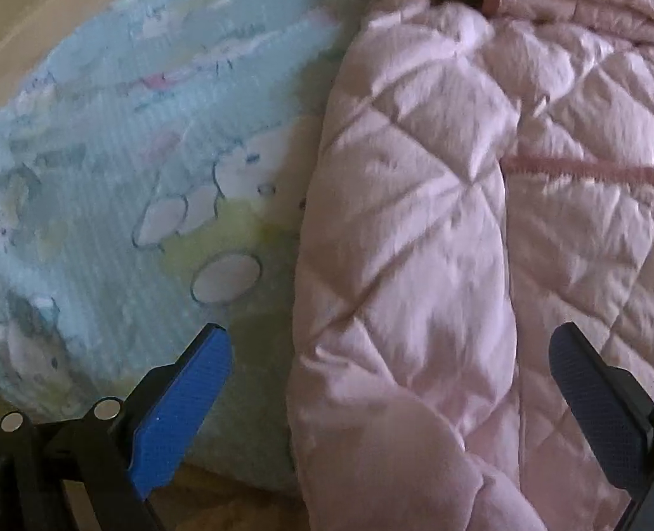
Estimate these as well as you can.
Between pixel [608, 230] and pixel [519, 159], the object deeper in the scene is pixel [519, 159].
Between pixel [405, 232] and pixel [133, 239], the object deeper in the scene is pixel [133, 239].
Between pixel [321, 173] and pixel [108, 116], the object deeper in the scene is pixel [108, 116].
